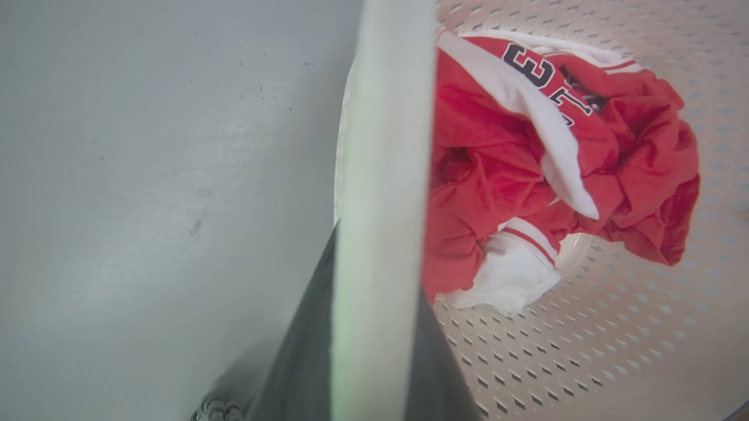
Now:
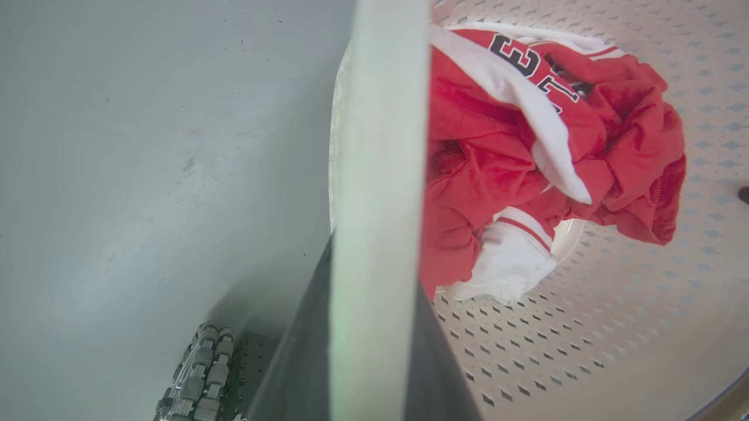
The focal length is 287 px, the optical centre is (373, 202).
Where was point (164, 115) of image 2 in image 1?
[172, 174]
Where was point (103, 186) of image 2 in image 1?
[103, 253]
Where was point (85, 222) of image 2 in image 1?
[84, 291]
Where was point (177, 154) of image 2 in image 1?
[185, 217]
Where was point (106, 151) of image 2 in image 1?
[106, 215]
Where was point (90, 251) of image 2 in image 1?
[91, 322]
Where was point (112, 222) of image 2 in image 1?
[113, 292]
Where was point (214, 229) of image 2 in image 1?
[227, 298]
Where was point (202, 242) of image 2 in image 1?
[213, 312]
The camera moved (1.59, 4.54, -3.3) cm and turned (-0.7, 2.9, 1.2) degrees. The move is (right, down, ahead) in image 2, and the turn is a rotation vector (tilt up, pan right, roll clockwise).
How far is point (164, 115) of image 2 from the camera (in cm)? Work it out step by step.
Match in image 1: (172, 174)
Lens distortion: small
Without the rotation = (172, 174) rotated by (0.7, -2.9, -1.2) degrees = (149, 174)
Disparity in y = 174 - 115 = 59 px
Pixels from centre = 174 - 202 = -28 px
Depth = (focal length · move down - pixels from centre · move ahead) / disparity = (287 · 4.54 - (-28) · (-3.3)) / 59 = (1302.98 - 92.4) / 59 = 1210.58 / 59 = 20.5 cm
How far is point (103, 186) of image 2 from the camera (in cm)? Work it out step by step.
Match in image 1: (103, 253)
Lens distortion: too large to triangulate
Depth ≈ 19.7 cm
